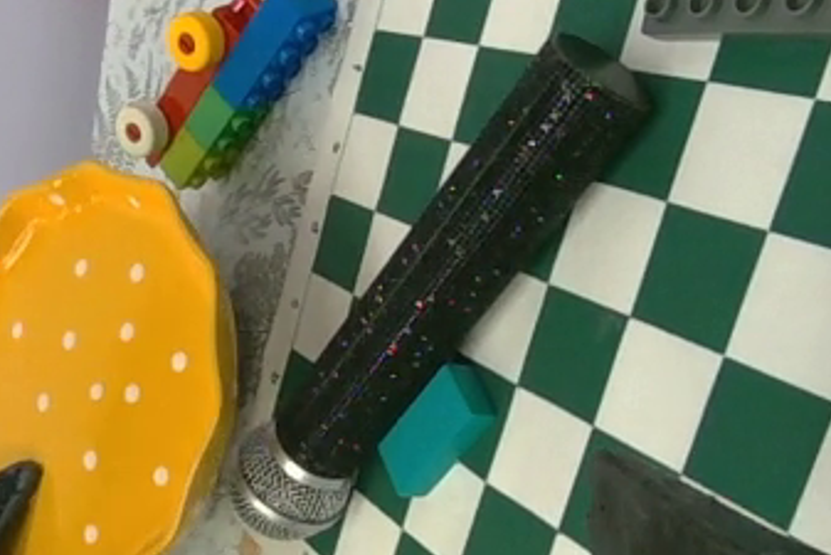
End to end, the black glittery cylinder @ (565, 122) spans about 19 cm.
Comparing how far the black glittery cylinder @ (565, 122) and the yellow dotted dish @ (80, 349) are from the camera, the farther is the yellow dotted dish.
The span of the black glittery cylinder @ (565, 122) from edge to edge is 4 cm.
